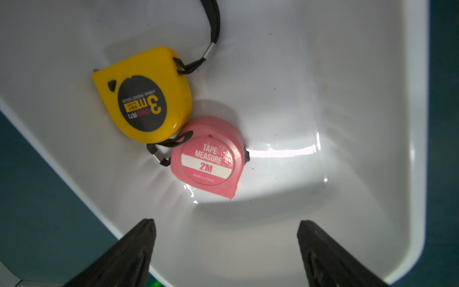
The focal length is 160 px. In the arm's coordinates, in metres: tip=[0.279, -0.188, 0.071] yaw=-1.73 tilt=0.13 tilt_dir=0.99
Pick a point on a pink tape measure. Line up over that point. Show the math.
Pink tape measure: at (207, 159)
Where the gripper would land: (233, 184)
Offset right in the picture ~ -0.021 m
Offset up in the picture ~ 0.021 m
Picture right, in the arm's axes = (cos(yaw), sin(yaw)) = (cos(-1.73), sin(-1.73)) = (-0.159, -0.987)
Picture up, in the arm's axes = (-sin(yaw), cos(yaw)) = (0.987, -0.159)
Move = offset right * picture right + offset up * picture up = -0.021 * (-0.159, -0.987) + 0.021 * (0.987, -0.159) = (0.024, 0.017) m
Goal = tip + move = (0.279, -0.188) + (0.024, 0.017) = (0.303, -0.171) m
Length of the move = sqrt(0.024**2 + 0.017**2) = 0.029 m
Lined up already (within 0.02 m)? 0.029 >= 0.02, so no
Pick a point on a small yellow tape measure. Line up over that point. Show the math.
Small yellow tape measure: at (144, 99)
Where the gripper would land: (233, 184)
Offset right in the picture ~ -0.060 m
Offset up in the picture ~ 0.064 m
Picture right, in the arm's axes = (cos(yaw), sin(yaw)) = (cos(-1.73), sin(-1.73)) = (-0.159, -0.987)
Picture up, in the arm's axes = (-sin(yaw), cos(yaw)) = (0.987, -0.159)
Move = offset right * picture right + offset up * picture up = -0.060 * (-0.159, -0.987) + 0.064 * (0.987, -0.159) = (0.073, 0.049) m
Goal = tip + move = (0.279, -0.188) + (0.073, 0.049) = (0.352, -0.139) m
Length of the move = sqrt(0.073**2 + 0.049**2) = 0.088 m
Lined up already (within 0.02 m)? 0.088 >= 0.02, so no
